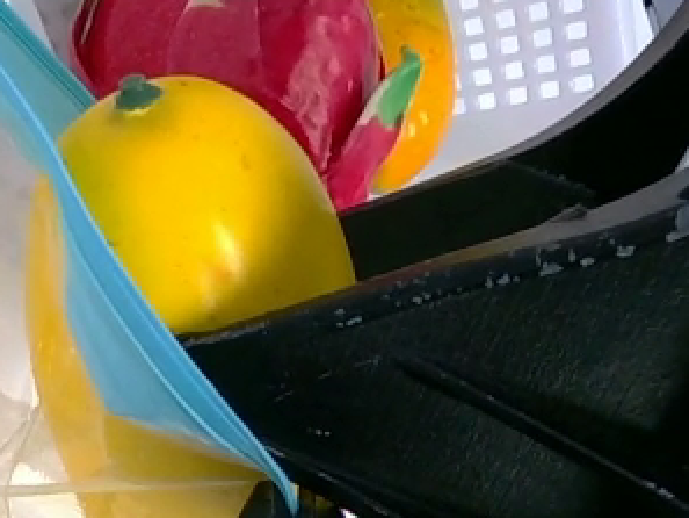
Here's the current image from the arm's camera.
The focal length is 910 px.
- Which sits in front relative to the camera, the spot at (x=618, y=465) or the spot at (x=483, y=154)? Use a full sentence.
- In the depth comparison of the spot at (x=618, y=465) and the spot at (x=483, y=154), the closer one is the spot at (x=618, y=465).
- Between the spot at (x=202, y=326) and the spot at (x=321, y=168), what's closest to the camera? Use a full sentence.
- Of the spot at (x=202, y=326) and the spot at (x=321, y=168), the shallower in depth is the spot at (x=202, y=326).
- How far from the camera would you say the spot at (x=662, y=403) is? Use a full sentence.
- From the lens, the spot at (x=662, y=403) is about 12.5 centimetres away.
